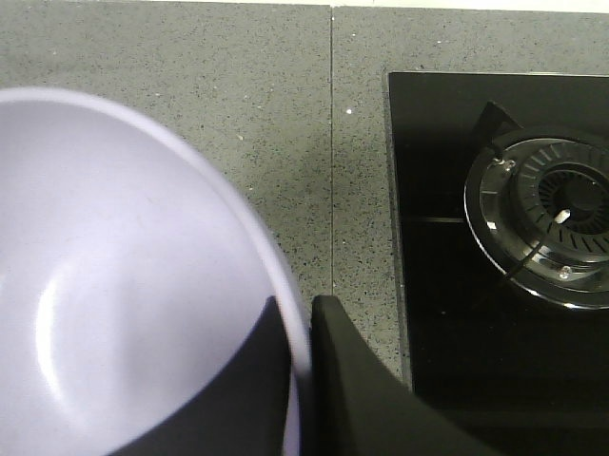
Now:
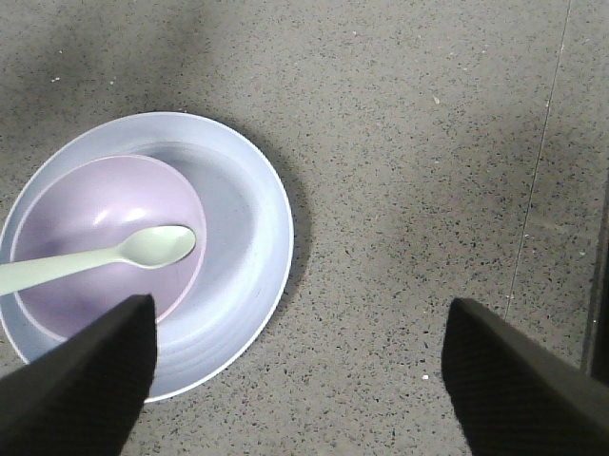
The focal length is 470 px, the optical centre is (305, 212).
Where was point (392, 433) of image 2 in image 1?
hidden
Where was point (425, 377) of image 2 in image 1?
hidden
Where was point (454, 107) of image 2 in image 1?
[256, 140]
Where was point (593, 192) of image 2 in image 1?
[379, 183]
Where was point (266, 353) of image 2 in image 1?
hidden
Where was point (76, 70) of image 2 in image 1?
out of view
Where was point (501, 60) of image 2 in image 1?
[287, 93]
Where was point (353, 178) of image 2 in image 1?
hidden
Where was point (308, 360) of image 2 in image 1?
hidden
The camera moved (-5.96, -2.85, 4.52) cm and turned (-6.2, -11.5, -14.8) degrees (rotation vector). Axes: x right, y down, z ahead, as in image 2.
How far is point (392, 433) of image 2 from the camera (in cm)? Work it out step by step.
Match in image 1: hidden, so can't triangulate
Estimated depth ≈ 32.1 cm
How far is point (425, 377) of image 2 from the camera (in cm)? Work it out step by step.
Match in image 1: hidden, so can't triangulate
Estimated depth ≈ 33.2 cm
